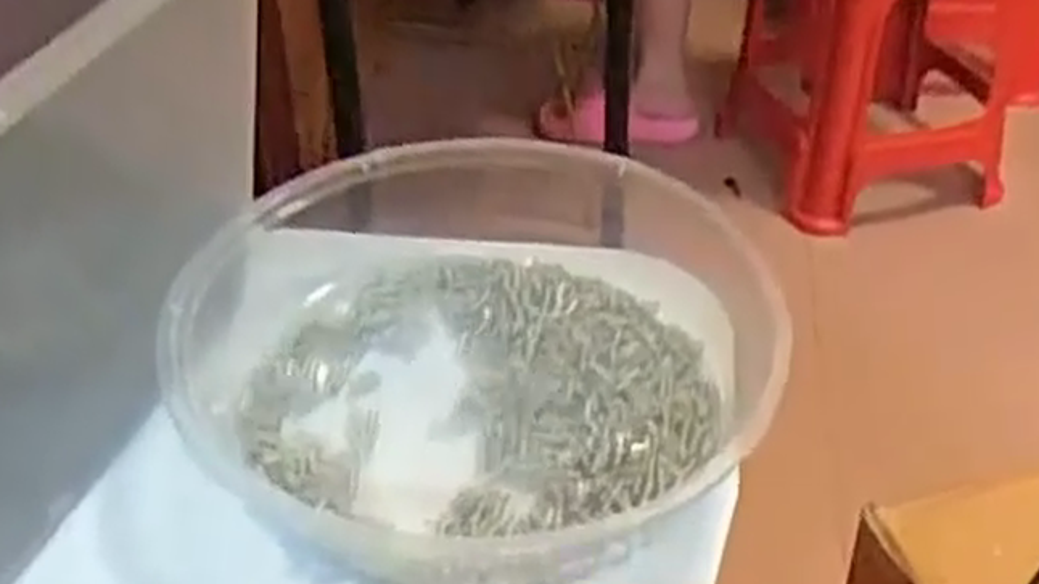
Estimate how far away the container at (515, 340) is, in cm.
40.9
